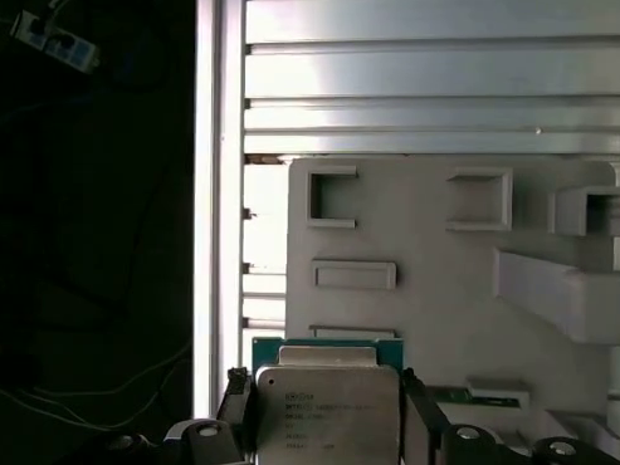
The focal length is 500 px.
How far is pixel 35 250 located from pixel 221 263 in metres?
1.076

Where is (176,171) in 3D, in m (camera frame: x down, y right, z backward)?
(-0.148, -0.323, -1.194)

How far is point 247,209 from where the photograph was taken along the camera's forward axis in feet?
1.192

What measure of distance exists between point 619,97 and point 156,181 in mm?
1041

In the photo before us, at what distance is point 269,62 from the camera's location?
356 mm

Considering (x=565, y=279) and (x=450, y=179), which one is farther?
(x=450, y=179)

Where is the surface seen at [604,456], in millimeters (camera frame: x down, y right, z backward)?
(47, 62, -107)

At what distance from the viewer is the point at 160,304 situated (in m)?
1.217

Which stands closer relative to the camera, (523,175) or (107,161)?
(523,175)

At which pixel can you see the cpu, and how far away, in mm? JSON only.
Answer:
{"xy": [327, 425], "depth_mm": 150}

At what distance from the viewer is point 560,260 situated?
338mm

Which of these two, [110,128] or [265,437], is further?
[110,128]

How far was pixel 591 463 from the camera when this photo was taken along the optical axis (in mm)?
104

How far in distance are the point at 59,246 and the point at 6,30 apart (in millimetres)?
565

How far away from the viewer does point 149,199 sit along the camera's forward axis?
1.203 meters

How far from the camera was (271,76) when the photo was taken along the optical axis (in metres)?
0.357

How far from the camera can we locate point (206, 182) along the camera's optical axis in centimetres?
36.2

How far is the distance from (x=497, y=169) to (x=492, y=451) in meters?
0.226
